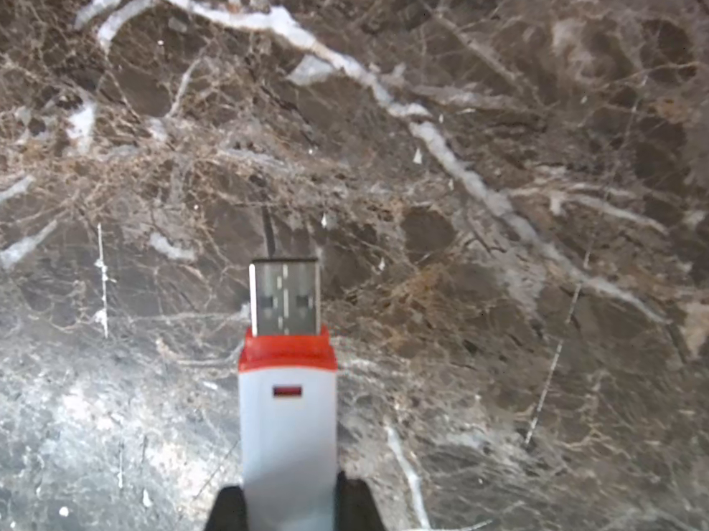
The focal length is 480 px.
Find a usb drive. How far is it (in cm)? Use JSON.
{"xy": [288, 364], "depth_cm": 8.4}
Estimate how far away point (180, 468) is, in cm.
15.9
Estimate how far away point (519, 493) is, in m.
0.151
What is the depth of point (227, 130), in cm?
15.2
